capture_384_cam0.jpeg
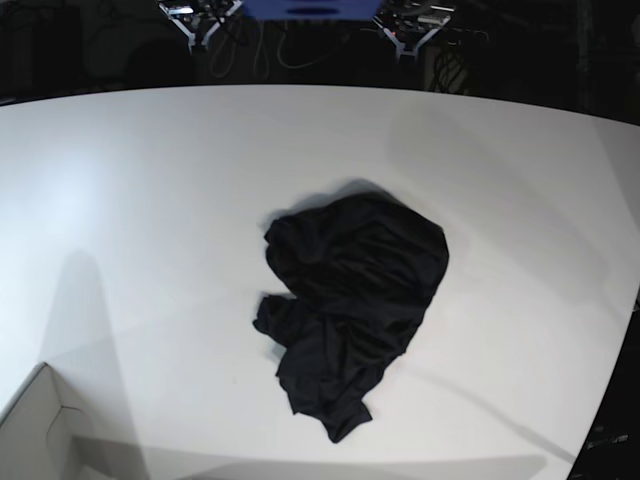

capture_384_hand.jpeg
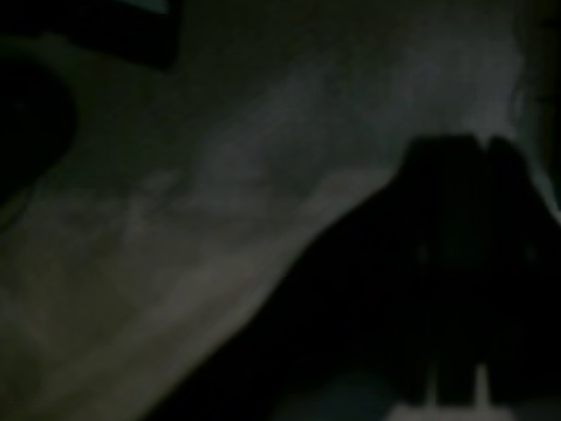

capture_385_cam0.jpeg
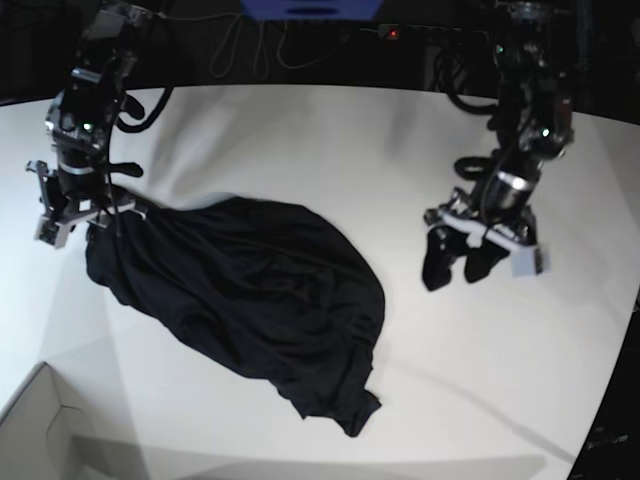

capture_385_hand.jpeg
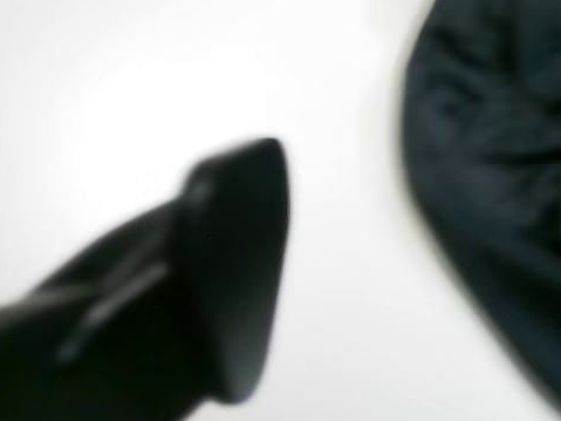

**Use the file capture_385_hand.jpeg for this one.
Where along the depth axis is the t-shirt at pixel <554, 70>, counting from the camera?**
32.5 cm.

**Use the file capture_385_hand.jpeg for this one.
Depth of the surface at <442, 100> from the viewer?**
30.7 cm.

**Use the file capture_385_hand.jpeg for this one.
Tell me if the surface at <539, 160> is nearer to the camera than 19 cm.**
No.

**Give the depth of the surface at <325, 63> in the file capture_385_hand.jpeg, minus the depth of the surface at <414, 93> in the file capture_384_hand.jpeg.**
-35.3 cm.

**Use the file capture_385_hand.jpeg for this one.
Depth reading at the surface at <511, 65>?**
32.8 cm.

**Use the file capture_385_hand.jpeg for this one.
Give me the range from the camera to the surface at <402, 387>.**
24.5 cm.

